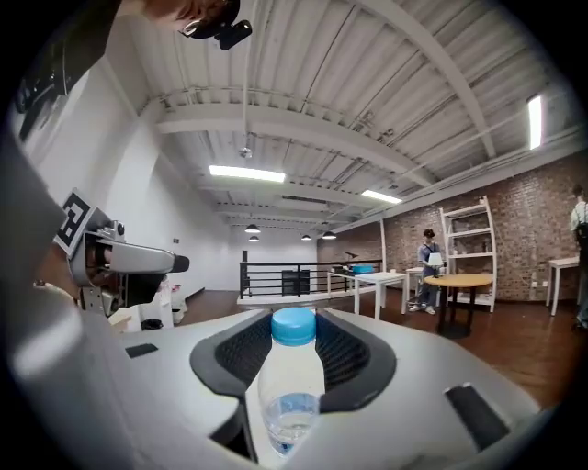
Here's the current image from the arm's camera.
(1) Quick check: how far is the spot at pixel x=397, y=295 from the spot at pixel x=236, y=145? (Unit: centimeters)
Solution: ~529.6cm
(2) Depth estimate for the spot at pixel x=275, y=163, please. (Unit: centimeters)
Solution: ~275.7cm
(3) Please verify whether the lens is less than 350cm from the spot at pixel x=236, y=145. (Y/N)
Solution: Y
